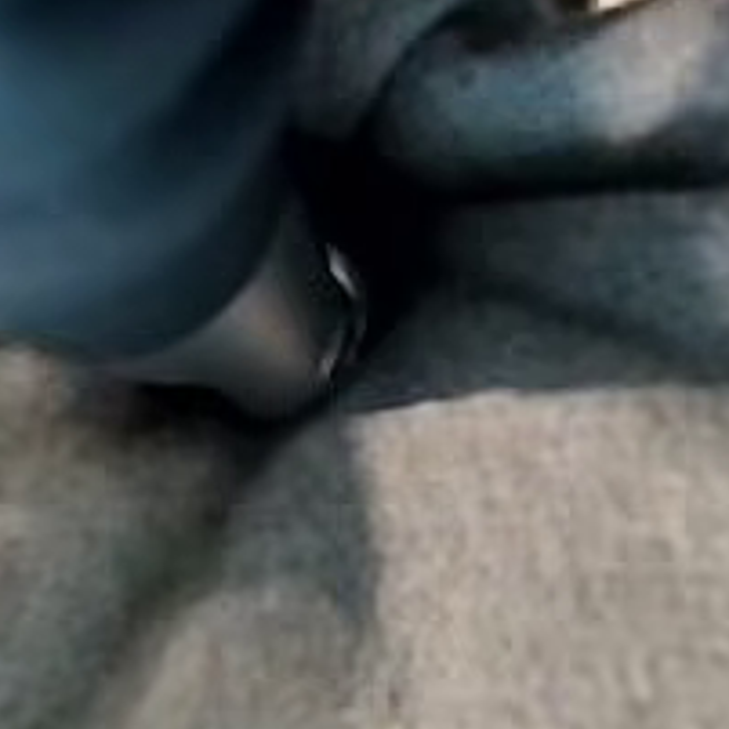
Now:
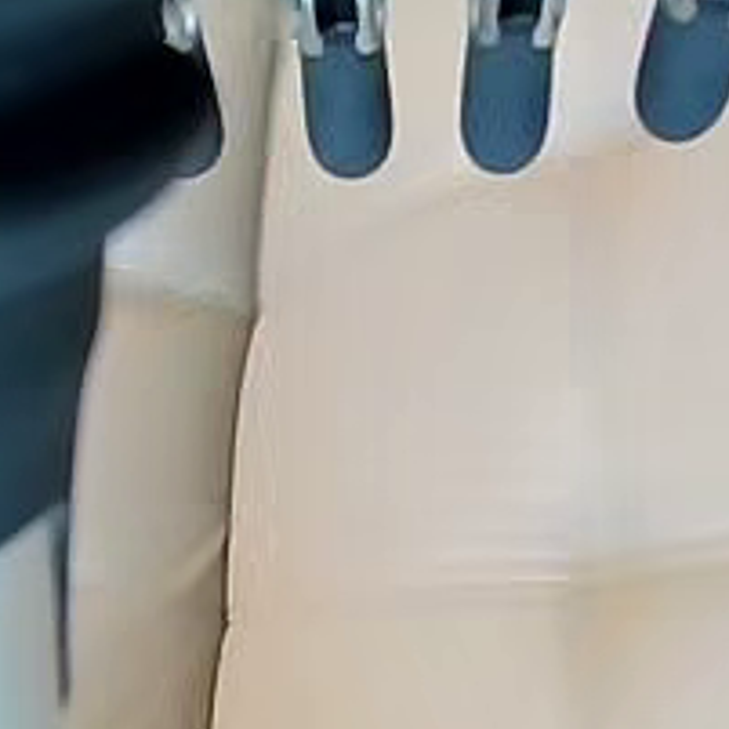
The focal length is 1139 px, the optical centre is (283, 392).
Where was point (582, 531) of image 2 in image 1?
hidden
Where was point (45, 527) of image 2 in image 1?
on the gripper
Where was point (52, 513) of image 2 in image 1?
on the gripper
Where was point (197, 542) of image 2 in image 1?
hidden
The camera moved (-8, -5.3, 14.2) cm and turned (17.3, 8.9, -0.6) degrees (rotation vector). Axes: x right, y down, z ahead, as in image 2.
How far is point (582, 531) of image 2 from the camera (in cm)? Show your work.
In image 1: hidden, so can't triangulate
Estimated depth ≈ 43.0 cm
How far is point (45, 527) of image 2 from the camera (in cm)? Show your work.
In image 1: it moves with the camera, so can't triangulate
Estimated depth ≈ 8.0 cm
